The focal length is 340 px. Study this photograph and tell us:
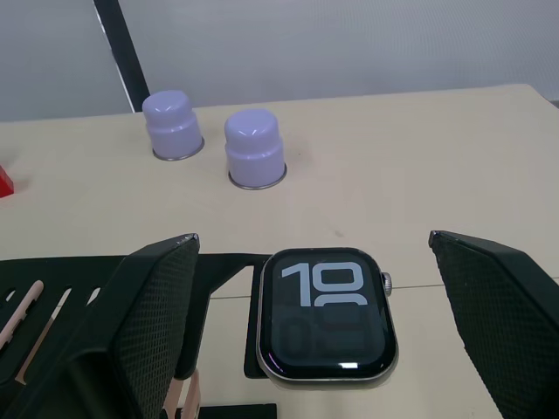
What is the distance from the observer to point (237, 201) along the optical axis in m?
0.416

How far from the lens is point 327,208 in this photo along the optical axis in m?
0.395

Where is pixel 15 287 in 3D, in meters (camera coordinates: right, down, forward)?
(-0.100, 0.029, 0.130)

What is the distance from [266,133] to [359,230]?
153 millimetres

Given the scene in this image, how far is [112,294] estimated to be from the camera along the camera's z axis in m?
0.064

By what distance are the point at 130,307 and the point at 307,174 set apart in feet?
1.293

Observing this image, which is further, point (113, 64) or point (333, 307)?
point (113, 64)

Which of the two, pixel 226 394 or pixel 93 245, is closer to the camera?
pixel 226 394

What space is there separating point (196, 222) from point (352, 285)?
31.4 cm

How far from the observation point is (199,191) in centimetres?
43.4

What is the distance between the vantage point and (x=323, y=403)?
9.50 inches

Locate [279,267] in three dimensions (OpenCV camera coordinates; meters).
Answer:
(0.000, 0.018, 0.108)

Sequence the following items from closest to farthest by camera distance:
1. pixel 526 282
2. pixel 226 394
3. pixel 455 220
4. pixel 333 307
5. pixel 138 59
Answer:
pixel 526 282 < pixel 333 307 < pixel 226 394 < pixel 455 220 < pixel 138 59

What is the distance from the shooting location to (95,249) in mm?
370

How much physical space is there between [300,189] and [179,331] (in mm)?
347

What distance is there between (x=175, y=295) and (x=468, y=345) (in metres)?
0.073

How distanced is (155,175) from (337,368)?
0.433 meters

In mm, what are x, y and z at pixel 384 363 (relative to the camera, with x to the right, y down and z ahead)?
(26, 38, 86)

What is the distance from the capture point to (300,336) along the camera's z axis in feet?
0.296

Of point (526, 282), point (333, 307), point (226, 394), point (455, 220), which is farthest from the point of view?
point (455, 220)

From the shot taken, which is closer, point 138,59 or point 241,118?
point 241,118

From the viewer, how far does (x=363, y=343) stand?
0.089m

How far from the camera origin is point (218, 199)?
42.0 cm
